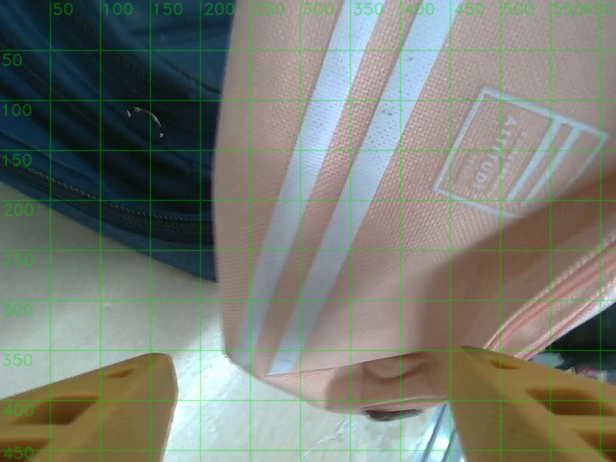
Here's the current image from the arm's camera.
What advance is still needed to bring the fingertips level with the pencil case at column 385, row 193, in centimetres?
0.6 cm.
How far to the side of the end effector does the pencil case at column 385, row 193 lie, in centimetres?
1.5 cm to the right.
